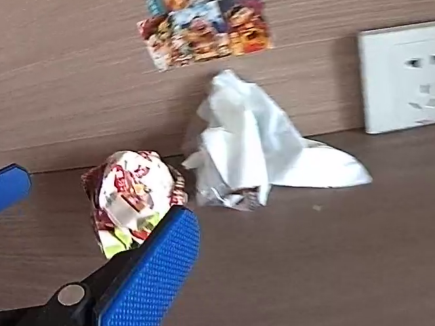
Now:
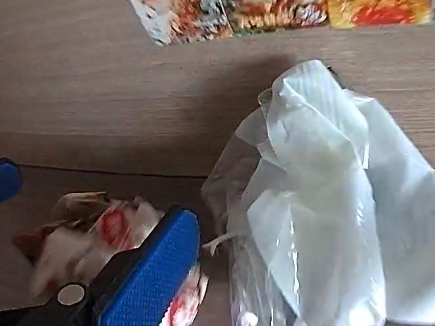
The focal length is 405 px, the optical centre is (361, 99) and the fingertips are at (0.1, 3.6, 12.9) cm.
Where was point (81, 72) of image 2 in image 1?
[120, 90]
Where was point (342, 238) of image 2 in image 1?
[244, 143]
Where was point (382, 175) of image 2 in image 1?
[260, 116]
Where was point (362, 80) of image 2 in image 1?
[253, 78]
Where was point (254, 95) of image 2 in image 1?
[204, 92]
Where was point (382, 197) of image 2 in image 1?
[261, 125]
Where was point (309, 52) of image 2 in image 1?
[226, 68]
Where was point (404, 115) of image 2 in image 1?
[278, 96]
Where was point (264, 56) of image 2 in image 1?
[207, 72]
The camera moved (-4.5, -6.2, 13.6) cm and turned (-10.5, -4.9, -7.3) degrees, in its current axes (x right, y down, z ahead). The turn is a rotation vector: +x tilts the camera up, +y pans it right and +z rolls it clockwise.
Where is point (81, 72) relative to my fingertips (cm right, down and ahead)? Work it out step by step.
Same point in image 1: (120, 90)
Lens distortion: too large to triangulate
Depth ≈ 11.6 cm
Right of the camera ≈ -9.7 cm
Down from the camera ≈ -0.9 cm
Offset = (right, down, depth) - fingertips = (-9.7, -0.9, 11.6) - (0.1, 3.6, 12.9) = (-9.8, -4.5, -1.3) cm
Between the fingers? no
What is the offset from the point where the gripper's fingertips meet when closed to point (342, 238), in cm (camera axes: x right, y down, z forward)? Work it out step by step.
Same point in image 1: (244, 143)
Lens distortion: small
Without the rotation = (244, 143) rotated by (10.5, 4.9, 7.3) degrees = (281, 56)
Shift in y = 56 - 238 = -182 px
Pixels from centre = 56 - 99 = -43 px
Depth = (focal length · move down - pixels from centre · move ahead) / shift = (405 · (-6.2) - (-43) · 13.6) / (-182) = (-2511 - (-584.8)) / (-182) = -1926.2 / (-182) = 10.6 cm
Right of the camera ≈ -0.5 cm
Down from the camera ≈ 3.8 cm
Offset = (right, down, depth) - fingertips = (-0.5, 3.8, 10.6) - (0.1, 3.6, 12.9) = (-0.6, 0.2, -2.3) cm
Between the fingers? yes
